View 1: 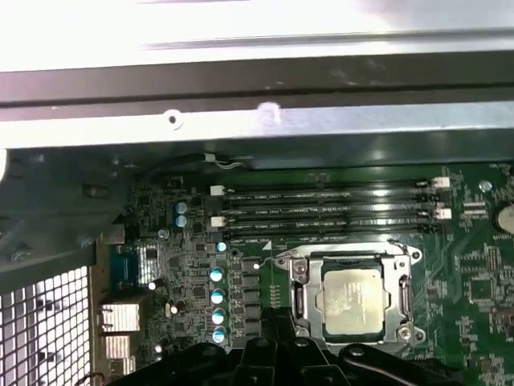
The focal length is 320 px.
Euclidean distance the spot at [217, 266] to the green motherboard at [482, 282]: 0.19 m.
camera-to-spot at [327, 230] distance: 0.22 m.
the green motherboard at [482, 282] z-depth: 0.22 m.
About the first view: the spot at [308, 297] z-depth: 0.22 m.
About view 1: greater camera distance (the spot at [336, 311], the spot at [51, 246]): The spot at [336, 311].
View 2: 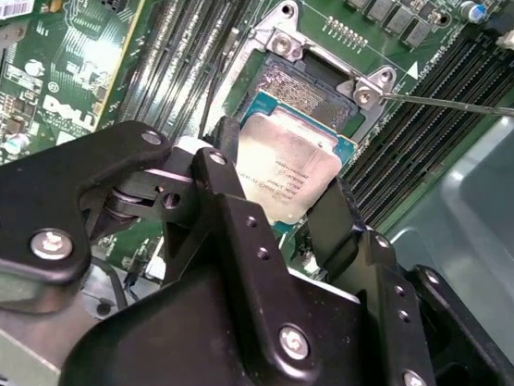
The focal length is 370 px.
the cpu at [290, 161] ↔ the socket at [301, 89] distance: 0.05 m.
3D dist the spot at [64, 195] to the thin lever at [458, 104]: 0.13 m.
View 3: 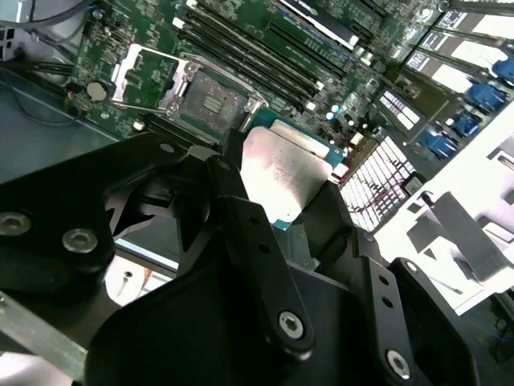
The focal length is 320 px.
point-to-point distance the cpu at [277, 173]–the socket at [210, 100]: 0.22 m.
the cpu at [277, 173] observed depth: 0.15 m.
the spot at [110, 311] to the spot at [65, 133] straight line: 0.32 m.
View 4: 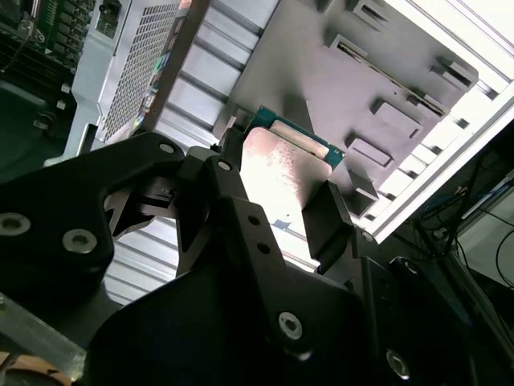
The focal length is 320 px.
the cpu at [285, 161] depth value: 0.15 m.
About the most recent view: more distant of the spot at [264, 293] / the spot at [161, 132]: The spot at [161, 132].
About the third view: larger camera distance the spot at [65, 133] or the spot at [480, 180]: The spot at [480, 180].
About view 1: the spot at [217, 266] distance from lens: 0.22 m.
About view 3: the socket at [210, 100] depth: 0.34 m.
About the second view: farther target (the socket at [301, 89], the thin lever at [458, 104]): The socket.
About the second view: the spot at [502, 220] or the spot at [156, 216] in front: The spot at [156, 216].
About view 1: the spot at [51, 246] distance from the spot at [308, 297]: 0.16 m.
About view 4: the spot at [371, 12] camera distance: 0.29 m.
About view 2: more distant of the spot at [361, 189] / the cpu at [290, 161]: The spot at [361, 189].
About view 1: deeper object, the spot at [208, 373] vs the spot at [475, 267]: The spot at [475, 267].
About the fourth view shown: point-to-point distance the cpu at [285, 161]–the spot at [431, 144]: 0.31 m.
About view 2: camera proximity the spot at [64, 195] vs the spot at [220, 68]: The spot at [64, 195].
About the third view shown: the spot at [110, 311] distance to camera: 0.07 m.
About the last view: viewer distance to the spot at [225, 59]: 0.34 m.
